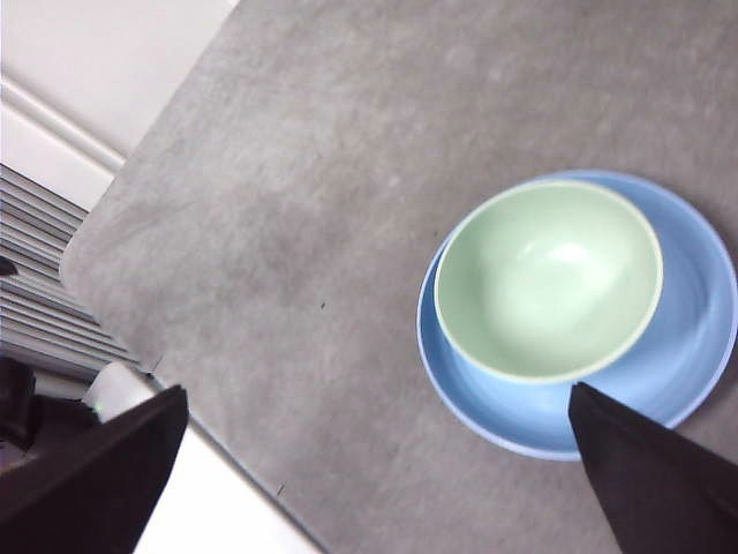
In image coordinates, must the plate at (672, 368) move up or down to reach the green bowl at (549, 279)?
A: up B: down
A
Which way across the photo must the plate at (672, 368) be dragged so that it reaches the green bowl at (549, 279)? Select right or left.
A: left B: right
A
